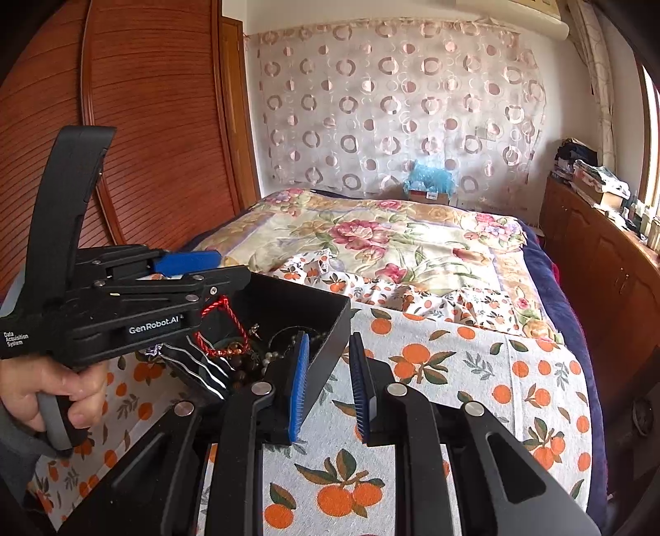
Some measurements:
the surface at 286,112 depth from viewpoint	1.75 m
the surface at 439,335 distance from lens	0.24 m
range to the surface at 516,122	1.17 m
